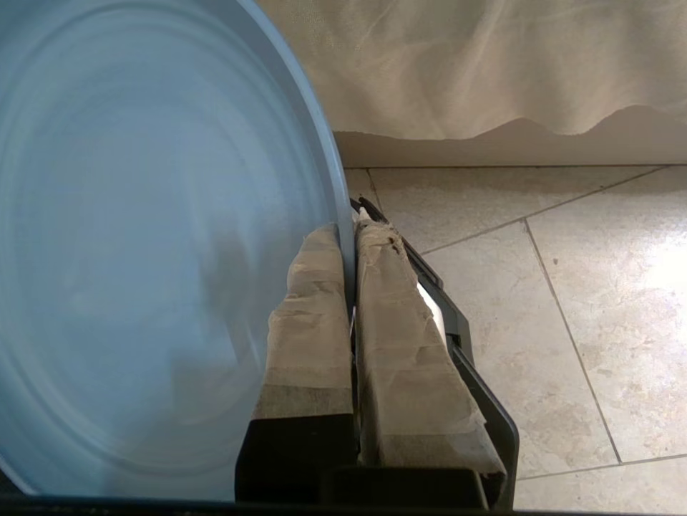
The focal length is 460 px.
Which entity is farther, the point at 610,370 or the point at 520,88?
the point at 610,370

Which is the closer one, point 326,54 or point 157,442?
point 157,442

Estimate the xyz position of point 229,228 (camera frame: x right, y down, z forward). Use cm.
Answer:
(-4.1, -1.1, 16.3)

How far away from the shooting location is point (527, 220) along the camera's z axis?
0.652m

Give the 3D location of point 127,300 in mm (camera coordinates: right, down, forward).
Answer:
(-88, 17, 180)

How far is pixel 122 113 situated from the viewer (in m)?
0.161

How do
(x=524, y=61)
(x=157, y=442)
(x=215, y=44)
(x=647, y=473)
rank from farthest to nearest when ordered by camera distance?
(x=647, y=473) > (x=524, y=61) > (x=157, y=442) > (x=215, y=44)

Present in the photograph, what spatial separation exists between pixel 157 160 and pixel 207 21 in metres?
0.052

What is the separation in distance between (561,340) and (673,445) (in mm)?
166

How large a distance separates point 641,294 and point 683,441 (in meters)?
0.177

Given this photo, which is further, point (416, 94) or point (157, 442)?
point (416, 94)

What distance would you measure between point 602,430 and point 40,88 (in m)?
0.689

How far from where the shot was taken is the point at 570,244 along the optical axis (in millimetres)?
629

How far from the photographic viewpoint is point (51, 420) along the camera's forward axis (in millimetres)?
180

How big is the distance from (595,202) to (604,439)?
0.303 metres

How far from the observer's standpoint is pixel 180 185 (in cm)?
16.5

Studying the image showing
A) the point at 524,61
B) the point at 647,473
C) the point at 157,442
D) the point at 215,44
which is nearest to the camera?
the point at 215,44

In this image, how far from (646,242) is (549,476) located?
328mm

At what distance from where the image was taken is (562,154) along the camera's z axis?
0.563m

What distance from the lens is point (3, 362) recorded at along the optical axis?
0.181 m

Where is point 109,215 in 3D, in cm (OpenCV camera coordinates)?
(-9.3, -1.7, 17.5)

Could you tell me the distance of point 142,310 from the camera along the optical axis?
18.0cm

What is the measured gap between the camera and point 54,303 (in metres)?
0.183
